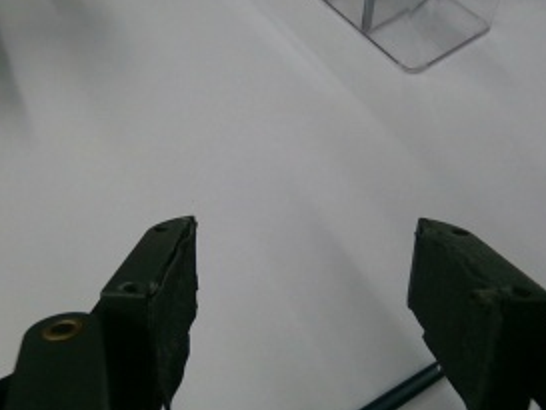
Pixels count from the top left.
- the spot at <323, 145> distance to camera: 24 cm
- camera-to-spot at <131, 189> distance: 25 cm
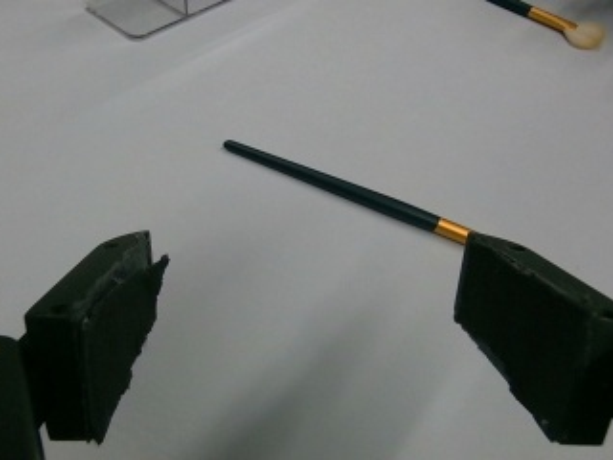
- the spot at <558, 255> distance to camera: 21 cm
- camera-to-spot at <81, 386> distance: 6 cm
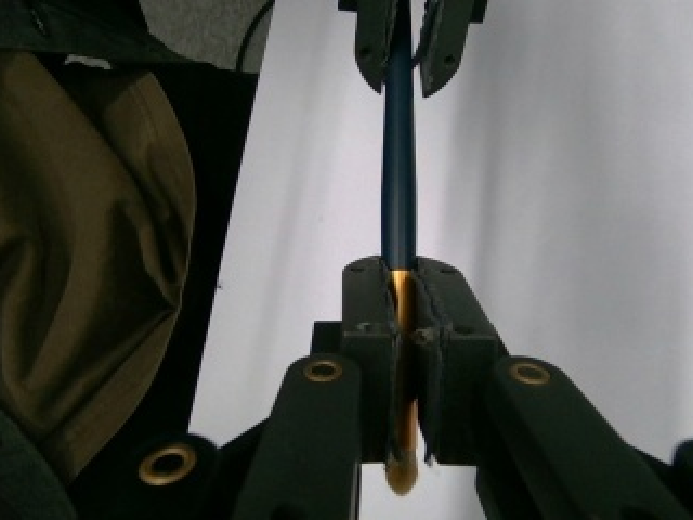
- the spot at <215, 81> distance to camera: 38 cm
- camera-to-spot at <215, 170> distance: 36 cm
